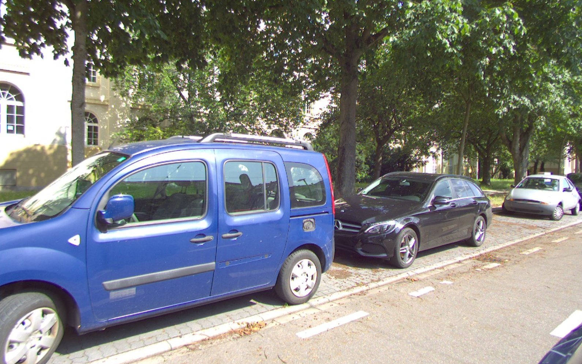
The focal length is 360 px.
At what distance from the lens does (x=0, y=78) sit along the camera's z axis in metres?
14.9

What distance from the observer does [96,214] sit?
270 cm

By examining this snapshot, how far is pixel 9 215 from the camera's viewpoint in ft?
9.62

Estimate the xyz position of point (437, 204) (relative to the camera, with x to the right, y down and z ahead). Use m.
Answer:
(2.58, 0.37, 6.57)

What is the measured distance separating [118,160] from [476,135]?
92.9 ft

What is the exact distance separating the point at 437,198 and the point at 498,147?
27597mm

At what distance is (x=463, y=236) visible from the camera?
24.7 ft

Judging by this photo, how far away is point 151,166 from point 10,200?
1.70 meters

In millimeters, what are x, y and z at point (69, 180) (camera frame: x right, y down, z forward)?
(-2425, -12, 3844)

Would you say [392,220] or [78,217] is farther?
[392,220]

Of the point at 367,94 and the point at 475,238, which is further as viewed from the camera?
the point at 367,94

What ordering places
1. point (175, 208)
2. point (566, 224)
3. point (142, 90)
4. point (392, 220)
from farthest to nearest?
point (142, 90) > point (566, 224) > point (392, 220) > point (175, 208)

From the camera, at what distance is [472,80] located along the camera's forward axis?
604 inches

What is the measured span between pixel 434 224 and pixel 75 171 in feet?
17.9

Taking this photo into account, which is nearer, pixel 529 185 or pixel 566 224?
pixel 566 224

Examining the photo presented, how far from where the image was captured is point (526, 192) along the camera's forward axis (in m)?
12.9

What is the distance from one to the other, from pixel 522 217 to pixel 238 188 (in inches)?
431

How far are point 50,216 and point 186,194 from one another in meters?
1.70

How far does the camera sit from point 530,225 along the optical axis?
10751 mm

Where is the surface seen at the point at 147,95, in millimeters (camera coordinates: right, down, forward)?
(-8448, -4895, 20778)

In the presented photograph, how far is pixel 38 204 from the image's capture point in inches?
116

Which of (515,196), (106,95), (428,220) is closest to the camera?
(428,220)

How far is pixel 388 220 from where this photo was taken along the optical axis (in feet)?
19.0
